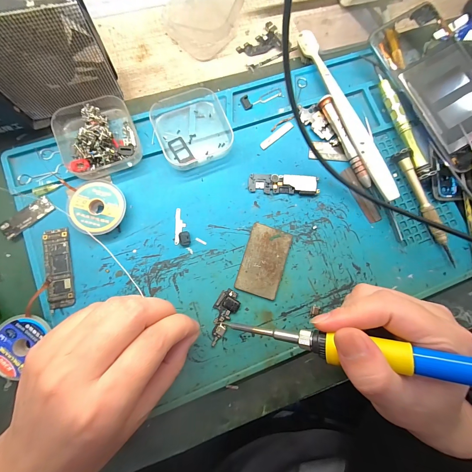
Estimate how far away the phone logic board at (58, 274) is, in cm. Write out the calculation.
Opposite edges: (55, 229), (62, 308)
Physical size across the line of sight ≈ 6.5 cm
Apparent size = √((62 − 55)² + (308 − 229)²) = 79 px
Focal length ≈ 240 px
Distance from the camera = focal length × physical size ÷ apparent size = 240 × 6.5 ÷ 79 = 19.7 cm
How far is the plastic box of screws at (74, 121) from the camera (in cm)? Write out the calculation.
Opposite edges: (58, 150), (133, 124)
Physical size across the line of sight ≈ 6.9 cm
Apparent size = √((133 − 58)² + (150 − 124)²) = 79 px
Distance from the camera = focal length × physical size ÷ apparent size = 240 × 6.9 ÷ 79 = 21.0 cm
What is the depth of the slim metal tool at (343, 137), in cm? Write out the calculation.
Opposite edges: (322, 97), (366, 188)
Physical size across the line of sight ≈ 9.5 cm
Apparent size = √((366 − 322)² + (188 − 97)²) = 101 px
Distance from the camera = focal length × physical size ÷ apparent size = 240 × 9.5 ÷ 101 = 22.6 cm
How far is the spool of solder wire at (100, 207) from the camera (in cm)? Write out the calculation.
Opposite edges: (68, 208), (126, 208)
Physical size across the line of sight ≈ 4.9 cm
Apparent size = 126 − 68 = 58 px
Distance from the camera = focal length × physical size ÷ apparent size = 240 × 4.9 ÷ 58 = 20.3 cm
